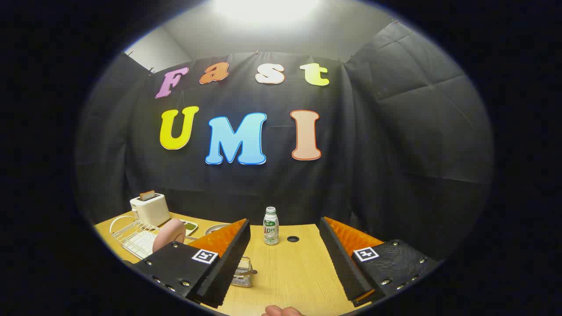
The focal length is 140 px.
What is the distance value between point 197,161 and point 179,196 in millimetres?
267

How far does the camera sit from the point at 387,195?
0.489m

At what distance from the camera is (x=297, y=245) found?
45.7 cm

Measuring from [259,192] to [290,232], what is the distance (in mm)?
257

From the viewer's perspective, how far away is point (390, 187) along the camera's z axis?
0.484 meters

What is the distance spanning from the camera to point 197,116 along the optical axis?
0.659 meters

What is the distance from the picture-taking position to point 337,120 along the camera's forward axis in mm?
698

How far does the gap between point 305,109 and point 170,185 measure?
0.905 metres

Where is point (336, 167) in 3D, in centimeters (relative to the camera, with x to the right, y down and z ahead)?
(25.8, 2.1, 70.1)

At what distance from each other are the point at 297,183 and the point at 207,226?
0.508 meters

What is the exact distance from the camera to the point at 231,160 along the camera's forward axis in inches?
25.91

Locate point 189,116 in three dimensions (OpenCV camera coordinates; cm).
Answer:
(-55.5, -31.7, 65.4)

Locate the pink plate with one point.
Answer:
[168,235]

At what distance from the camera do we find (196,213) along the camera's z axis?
643 millimetres

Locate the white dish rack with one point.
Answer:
(132, 237)

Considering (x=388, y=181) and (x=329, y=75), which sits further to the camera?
(x=329, y=75)

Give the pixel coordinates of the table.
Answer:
(290, 271)

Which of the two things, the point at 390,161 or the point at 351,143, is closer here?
the point at 390,161

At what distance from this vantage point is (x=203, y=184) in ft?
2.148
